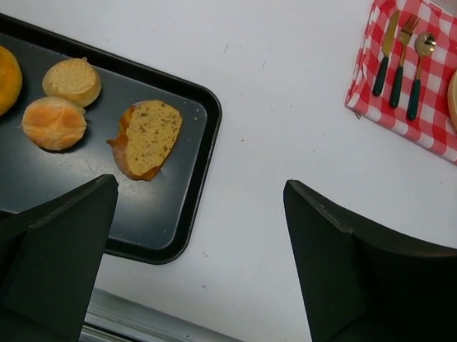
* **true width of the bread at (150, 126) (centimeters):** 7.3
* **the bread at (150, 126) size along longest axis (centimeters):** 10.3
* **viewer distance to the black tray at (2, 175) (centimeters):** 37.7
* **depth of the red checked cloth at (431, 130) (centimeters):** 56.0
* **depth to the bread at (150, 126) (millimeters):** 411
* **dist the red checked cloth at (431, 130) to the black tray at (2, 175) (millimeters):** 661
